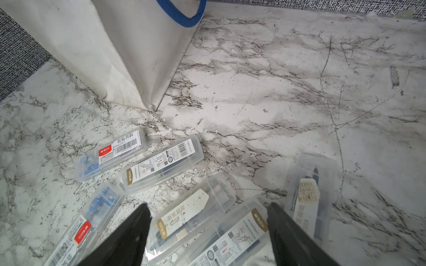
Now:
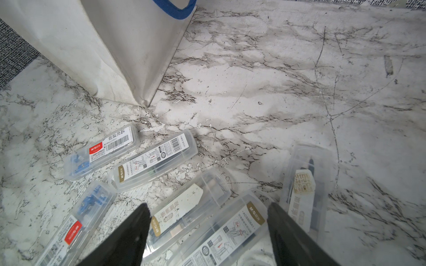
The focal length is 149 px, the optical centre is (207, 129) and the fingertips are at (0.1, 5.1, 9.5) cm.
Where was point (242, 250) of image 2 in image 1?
[246, 256]
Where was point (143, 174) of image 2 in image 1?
[150, 178]
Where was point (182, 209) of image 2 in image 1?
[188, 213]
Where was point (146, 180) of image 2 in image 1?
[153, 184]
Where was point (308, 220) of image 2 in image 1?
[312, 229]
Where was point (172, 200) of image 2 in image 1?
[178, 204]
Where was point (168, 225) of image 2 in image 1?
[175, 228]
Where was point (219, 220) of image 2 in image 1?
[224, 225]
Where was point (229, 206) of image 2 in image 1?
[234, 212]
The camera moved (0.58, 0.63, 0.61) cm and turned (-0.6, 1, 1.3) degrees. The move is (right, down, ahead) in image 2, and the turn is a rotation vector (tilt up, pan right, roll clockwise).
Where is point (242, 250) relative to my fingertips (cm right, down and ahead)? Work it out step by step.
Same point in image 1: (246, 256)
Lens distortion: small
Corrected for the turn = (246, 256) rotated by (0.6, -1, -1.3) degrees = (246, 252)
Parallax in x = 246 - 242 = 4 px, too small to triangulate
Depth by eye ≈ 16.3 cm
Right of the camera ≈ 3.8 cm
Down from the camera ≈ 12.4 cm
Offset = (right, down, depth) - fingertips = (3.8, 12.4, 16.3) - (0.1, 5.1, 9.5) = (3.7, 7.3, 6.8) cm
Is that point where the fingertips would close? no
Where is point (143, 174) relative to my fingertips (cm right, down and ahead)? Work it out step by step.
Same point in image 1: (150, 178)
Lens distortion: small
Corrected for the turn = (150, 178) rotated by (0.6, -1, -1.3) degrees = (148, 178)
Parallax in x = 148 - 143 = 5 px, too small to triangulate
Depth by eye ≈ 21.5 cm
Right of the camera ≈ -9.3 cm
Down from the camera ≈ 6.1 cm
Offset = (right, down, depth) - fingertips = (-9.3, 6.1, 21.5) - (0.1, 5.1, 9.5) = (-9.4, 1.0, 12.0) cm
Is that point where the fingertips would close? no
